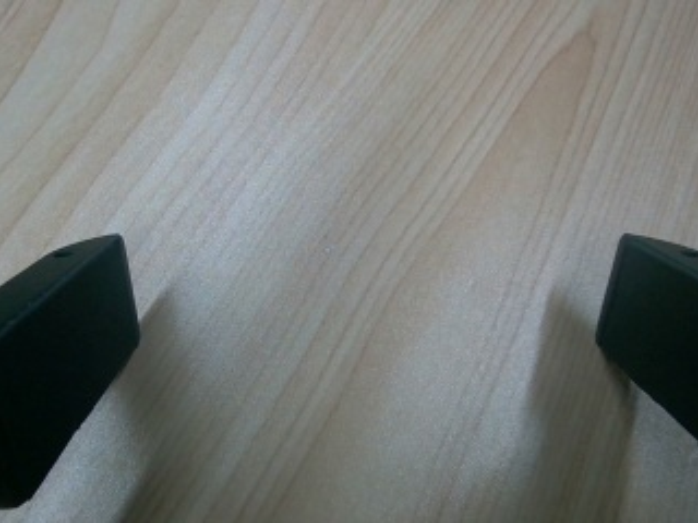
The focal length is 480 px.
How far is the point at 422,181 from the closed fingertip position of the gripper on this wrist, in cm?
2.1

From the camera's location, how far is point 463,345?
0.317ft

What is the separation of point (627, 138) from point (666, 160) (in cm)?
1.0

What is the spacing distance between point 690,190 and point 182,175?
0.391 ft

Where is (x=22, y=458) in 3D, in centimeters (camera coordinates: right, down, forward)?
(-3.7, 2.3, 5.3)

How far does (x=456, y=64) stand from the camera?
0.125 meters

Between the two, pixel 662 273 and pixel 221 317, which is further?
pixel 221 317

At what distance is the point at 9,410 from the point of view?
51 mm

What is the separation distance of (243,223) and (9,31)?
0.089 metres

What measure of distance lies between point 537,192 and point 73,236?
10.5 centimetres

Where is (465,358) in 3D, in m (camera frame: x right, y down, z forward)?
(0.023, 0.019, 0.096)

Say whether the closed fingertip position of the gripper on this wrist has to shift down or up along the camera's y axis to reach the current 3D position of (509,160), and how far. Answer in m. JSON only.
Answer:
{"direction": "up", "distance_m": 0.020}

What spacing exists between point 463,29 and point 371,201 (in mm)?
60

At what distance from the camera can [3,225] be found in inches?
4.05

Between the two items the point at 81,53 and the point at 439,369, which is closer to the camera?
the point at 439,369

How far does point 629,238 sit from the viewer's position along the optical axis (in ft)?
0.262

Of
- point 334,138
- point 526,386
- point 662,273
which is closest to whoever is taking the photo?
point 662,273

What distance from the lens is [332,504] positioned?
85 millimetres

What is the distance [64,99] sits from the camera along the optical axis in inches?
4.59

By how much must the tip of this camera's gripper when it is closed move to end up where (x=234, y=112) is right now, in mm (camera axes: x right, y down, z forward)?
(-30, -33, 9)

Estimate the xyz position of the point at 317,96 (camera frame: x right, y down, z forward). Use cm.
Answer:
(-0.8, -4.2, 11.9)

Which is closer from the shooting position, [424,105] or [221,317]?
[221,317]

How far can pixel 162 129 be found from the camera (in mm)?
114

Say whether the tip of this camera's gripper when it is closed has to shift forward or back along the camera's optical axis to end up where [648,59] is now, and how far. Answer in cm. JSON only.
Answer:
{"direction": "forward", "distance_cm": 2.0}

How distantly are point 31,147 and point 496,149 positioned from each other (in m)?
0.112

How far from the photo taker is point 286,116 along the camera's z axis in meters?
0.117

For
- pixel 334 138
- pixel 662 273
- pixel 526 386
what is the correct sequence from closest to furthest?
pixel 662 273 < pixel 526 386 < pixel 334 138
